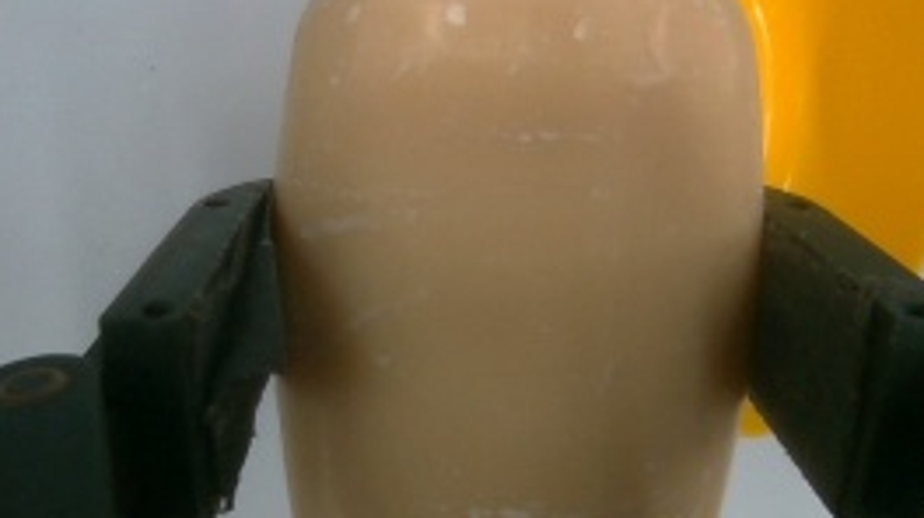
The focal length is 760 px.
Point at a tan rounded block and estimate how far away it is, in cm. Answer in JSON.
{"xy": [523, 155], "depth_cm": 7.1}
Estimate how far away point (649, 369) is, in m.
0.08
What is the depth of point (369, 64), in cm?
7.3
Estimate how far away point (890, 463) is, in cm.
6.8
